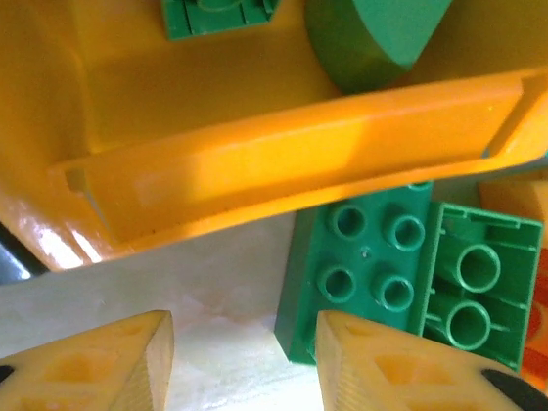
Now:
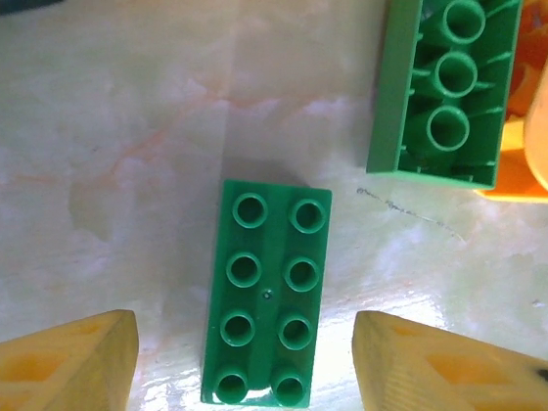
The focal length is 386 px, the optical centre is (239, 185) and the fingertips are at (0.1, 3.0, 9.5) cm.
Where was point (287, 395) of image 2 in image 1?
out of view
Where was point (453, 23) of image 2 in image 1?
[466, 268]
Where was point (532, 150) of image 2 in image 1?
out of view
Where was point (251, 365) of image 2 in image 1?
out of view
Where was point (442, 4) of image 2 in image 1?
[458, 248]
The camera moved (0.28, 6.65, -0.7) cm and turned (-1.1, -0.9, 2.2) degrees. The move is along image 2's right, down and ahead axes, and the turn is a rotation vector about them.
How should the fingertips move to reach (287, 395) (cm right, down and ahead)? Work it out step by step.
Same point in image 1: out of view, so can't triangulate
Depth: about 10.8 cm
Right of the camera = (x - centre x) * depth / focal length = (287 - 239) * 10.8 / 386 = 1.3 cm
Down from the camera = (y - centre y) * depth / focal length = (395 - 185) * 10.8 / 386 = 5.9 cm
Offset = (right, down, depth) - fingertips = (1.3, 5.9, 10.8) - (0.1, 3.0, 9.5) = (1.2, 2.9, 1.3) cm
If I closed now, would that point be between the fingertips? no
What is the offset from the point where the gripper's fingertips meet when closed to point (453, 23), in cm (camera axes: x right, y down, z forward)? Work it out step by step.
Same point in image 1: (466, 268)
Lens distortion: small
Corrected for the turn = (466, 268) rotated by (1.1, 0.9, -2.2) degrees = (476, 252)
Shift in y = 252 - 23 = 229 px
Pixels from centre = 252 - 185 = 67 px
Depth = (focal length * move down - pixels from centre * move ahead) / shift = (386 * 6.65 - 67 * (-0.7)) / 229 = (2566.9 - (-46.9)) / 229 = 2613.8 / 229 = 11.4 cm
Right of the camera = (x - centre x) * depth / focal length = (453 - 239) * 11.4 / 386 = 6.3 cm
Down from the camera = (y - centre y) * depth / focal length = (23 - 185) * 11.4 / 386 = -4.8 cm
Offset = (right, down, depth) - fingertips = (6.3, -4.8, 11.4) - (0.1, 3.0, 9.5) = (6.2, -7.8, 1.9) cm
If I closed now, would that point be between the fingertips? no
